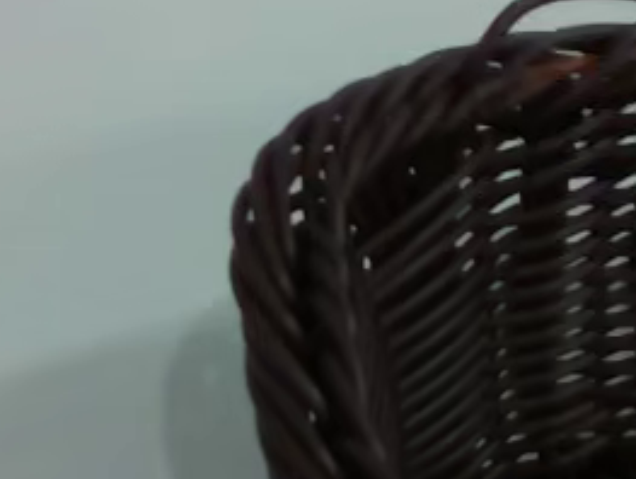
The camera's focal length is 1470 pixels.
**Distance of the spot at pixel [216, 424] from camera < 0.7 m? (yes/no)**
Yes.

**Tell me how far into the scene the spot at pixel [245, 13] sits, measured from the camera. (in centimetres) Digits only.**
44.3

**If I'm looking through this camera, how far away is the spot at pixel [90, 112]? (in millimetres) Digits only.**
421

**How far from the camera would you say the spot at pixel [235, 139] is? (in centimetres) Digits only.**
41.5

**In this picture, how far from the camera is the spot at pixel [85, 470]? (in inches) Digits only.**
13.9

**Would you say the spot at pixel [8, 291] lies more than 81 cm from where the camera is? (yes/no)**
No.

